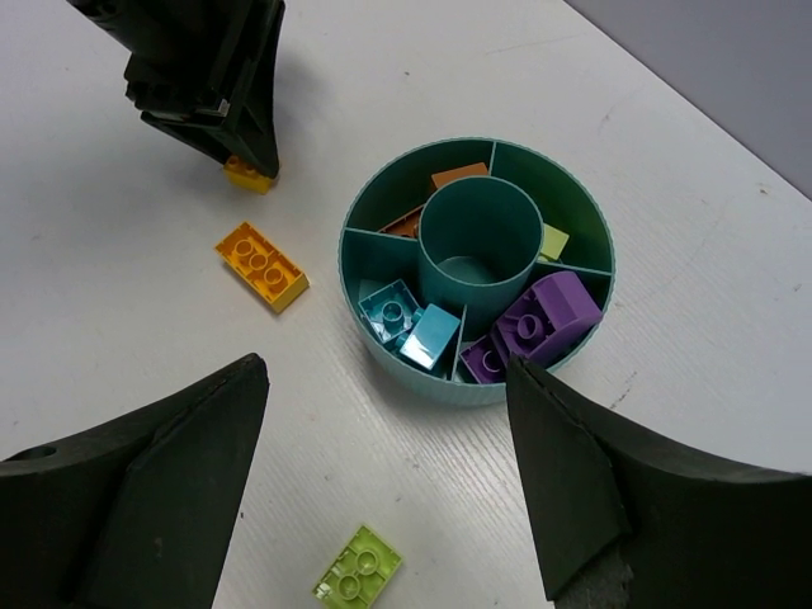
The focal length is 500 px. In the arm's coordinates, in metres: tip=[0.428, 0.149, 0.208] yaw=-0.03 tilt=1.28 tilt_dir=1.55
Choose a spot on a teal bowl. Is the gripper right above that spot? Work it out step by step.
Teal bowl: at (376, 259)
Where the gripper would land: (398, 449)
Offset right in the picture ≈ -0.013 m
Offset up in the picture ≈ 0.104 m
Picture right, in the arm's axes = (cos(yaw), sin(yaw)) = (cos(-0.03), sin(-0.03)) = (1.000, -0.030)
Picture up, in the arm's axes = (-sin(yaw), cos(yaw)) = (0.030, 1.000)
Move = offset right · picture right + offset up · picture up = -0.013 · (1.000, -0.030) + 0.104 · (0.030, 1.000) = (-0.010, 0.104) m
Target = tip + move = (0.428, 0.149) + (-0.010, 0.104) = (0.418, 0.253) m
Distance to move = √((-0.010)² + 0.104²) = 0.104 m
Lined up (within 0.02 m)? 0.104 ≥ 0.02, so no
